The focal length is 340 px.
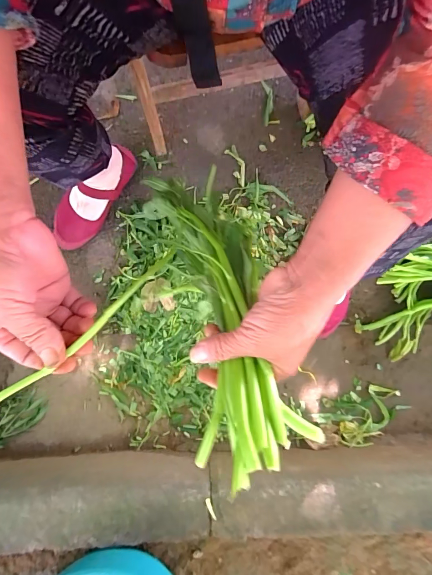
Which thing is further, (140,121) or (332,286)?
(140,121)

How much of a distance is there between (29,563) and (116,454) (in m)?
0.197

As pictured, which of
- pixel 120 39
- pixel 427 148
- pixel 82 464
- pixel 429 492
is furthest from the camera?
pixel 82 464

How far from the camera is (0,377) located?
69.1 centimetres

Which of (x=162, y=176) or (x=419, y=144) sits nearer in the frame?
(x=419, y=144)

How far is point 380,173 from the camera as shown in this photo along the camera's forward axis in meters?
0.225

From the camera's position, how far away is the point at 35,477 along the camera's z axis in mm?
594

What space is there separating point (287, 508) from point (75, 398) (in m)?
0.440

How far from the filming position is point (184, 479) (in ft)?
1.910

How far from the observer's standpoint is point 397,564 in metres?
0.575

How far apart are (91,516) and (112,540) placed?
51mm

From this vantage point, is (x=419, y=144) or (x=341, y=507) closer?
(x=419, y=144)

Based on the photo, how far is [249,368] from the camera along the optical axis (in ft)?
0.881

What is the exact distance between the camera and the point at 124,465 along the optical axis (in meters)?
0.633

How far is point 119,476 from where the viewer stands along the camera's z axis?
1.954ft

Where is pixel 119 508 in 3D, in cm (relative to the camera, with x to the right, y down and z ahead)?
(-15.3, 34.9, 54.5)

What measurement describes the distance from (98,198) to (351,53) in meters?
0.499

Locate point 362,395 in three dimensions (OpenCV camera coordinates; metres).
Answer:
(0.303, 0.222, 0.695)

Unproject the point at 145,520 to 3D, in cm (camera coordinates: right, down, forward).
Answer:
(-11.1, 37.1, 54.9)

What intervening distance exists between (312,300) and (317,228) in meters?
0.059

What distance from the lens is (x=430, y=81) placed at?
8.15 inches

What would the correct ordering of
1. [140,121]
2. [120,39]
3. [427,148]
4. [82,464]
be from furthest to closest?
1. [140,121]
2. [82,464]
3. [120,39]
4. [427,148]

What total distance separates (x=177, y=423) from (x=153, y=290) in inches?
10.92
